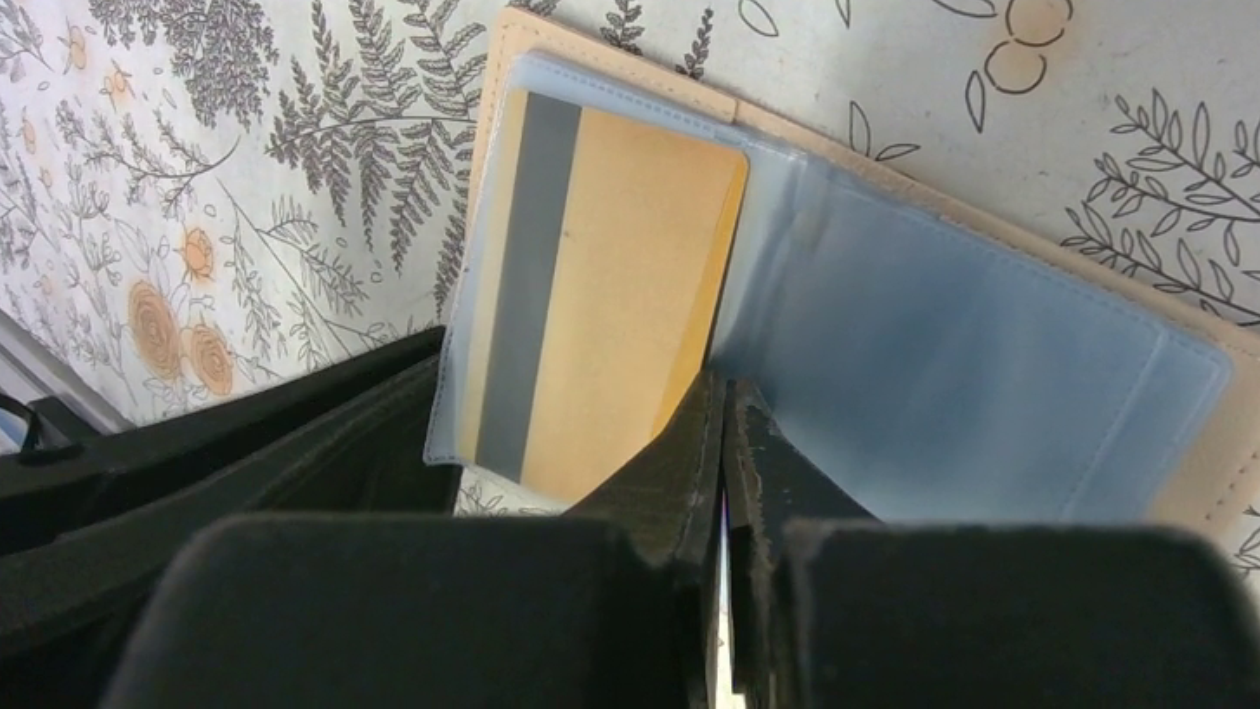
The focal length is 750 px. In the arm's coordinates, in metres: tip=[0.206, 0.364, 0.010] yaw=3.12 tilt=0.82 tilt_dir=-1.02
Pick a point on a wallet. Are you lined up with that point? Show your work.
Wallet: at (995, 387)
Going straight down, the gripper lands at: (741, 385)
Error right in the picture ≈ 0.051 m
Error up in the picture ≈ 0.010 m
Picture right, in the arm's axes = (cos(yaw), sin(yaw)) = (cos(3.12), sin(3.12)) = (-1.000, 0.022)
Picture up, in the arm's axes = (-sin(yaw), cos(yaw)) = (-0.022, -1.000)
Move = error right * picture right + error up * picture up = 0.051 * (-1.000, 0.022) + 0.010 * (-0.022, -1.000) = (-0.051, -0.009) m
New position = tip + move = (0.206, 0.364) + (-0.051, -0.009) = (0.155, 0.355) m
Length of the move = sqrt((-0.051)^2 + (-0.009)^2) = 0.052 m
Lined up (within 0.02 m)? 0.052 >= 0.02, so no
